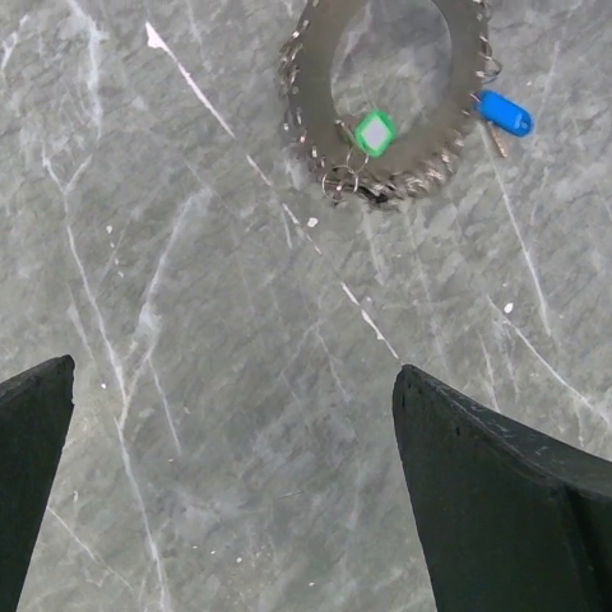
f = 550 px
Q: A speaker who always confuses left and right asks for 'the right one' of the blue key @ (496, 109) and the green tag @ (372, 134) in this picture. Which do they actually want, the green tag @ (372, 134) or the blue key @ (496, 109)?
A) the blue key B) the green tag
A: B)
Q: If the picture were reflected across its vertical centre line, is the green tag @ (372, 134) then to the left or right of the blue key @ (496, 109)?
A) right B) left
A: A)
